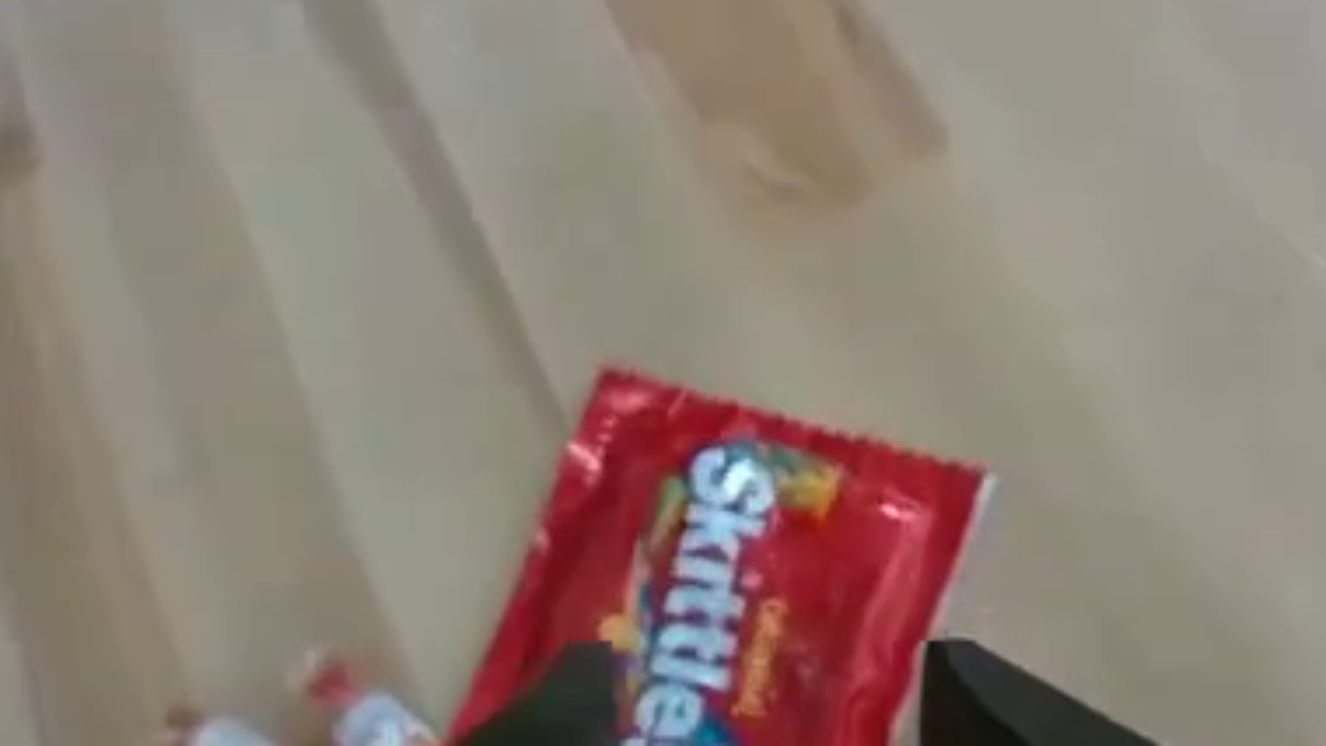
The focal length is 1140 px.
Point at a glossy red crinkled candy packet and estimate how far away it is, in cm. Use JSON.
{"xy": [746, 544], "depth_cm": 18.8}
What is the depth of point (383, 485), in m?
0.22
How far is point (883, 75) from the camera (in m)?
0.21
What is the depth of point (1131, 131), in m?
0.20
